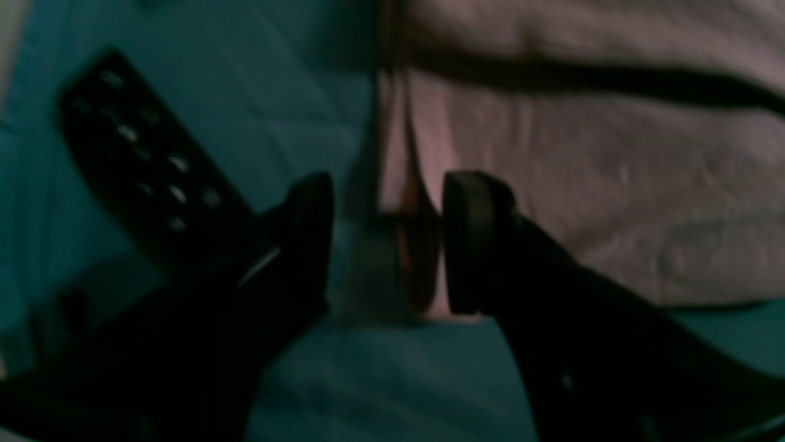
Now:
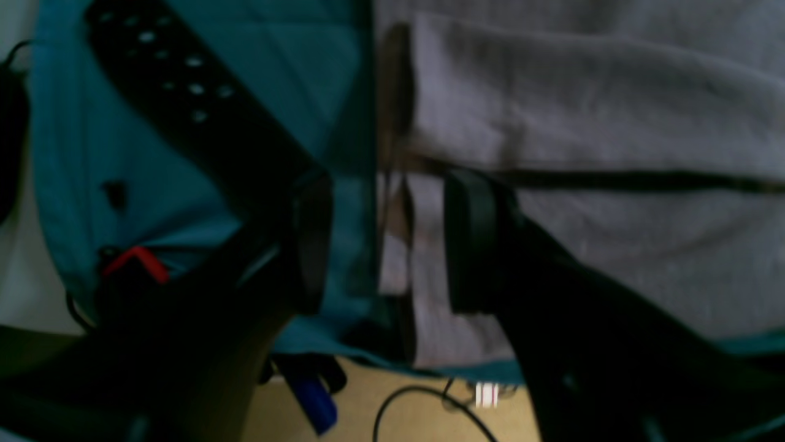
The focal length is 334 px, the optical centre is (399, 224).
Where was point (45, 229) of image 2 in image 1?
out of view
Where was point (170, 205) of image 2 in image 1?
hidden
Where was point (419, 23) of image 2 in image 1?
[439, 126]
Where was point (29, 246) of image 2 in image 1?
out of view
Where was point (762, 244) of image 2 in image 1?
out of view
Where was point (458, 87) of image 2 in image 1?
hidden
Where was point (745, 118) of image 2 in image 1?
out of view
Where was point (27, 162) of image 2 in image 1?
out of view
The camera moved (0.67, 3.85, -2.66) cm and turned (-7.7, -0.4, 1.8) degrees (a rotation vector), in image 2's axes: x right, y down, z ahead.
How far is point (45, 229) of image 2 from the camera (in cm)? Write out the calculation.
In image 1: out of view, so can't triangulate
Estimated depth ≈ 17.2 cm
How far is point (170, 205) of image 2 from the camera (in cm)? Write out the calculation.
In image 1: hidden, so can't triangulate
Estimated depth ≈ 19.0 cm
